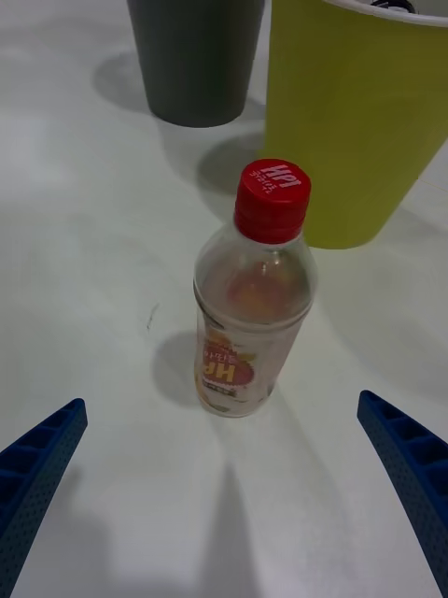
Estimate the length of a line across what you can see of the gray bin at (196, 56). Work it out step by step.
True size ≈ 15.8 cm
Opposite edges: (140, 64), (252, 64)
Size in the image = 252 − 140 = 112 px
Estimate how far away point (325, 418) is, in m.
0.309
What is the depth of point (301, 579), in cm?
24.1
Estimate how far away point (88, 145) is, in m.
0.508
